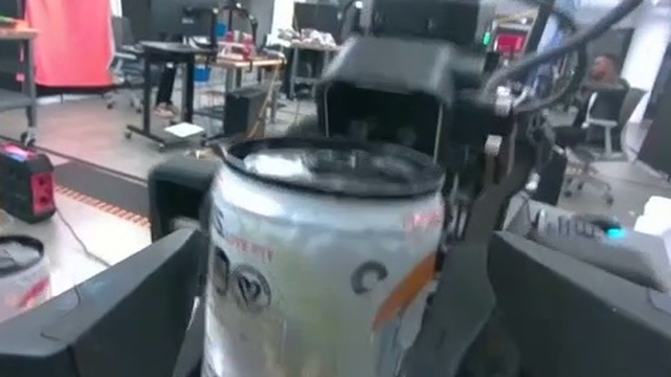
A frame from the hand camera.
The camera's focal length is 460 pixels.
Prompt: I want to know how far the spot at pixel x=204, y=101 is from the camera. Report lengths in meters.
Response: 5.31 m

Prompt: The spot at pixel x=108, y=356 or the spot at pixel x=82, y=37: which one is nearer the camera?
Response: The spot at pixel x=108, y=356

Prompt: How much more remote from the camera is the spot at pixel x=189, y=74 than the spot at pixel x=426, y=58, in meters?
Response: 4.37 m

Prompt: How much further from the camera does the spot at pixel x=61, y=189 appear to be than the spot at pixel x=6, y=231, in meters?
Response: 0.62 m

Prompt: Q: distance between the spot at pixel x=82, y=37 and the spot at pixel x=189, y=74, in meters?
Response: 1.68 m

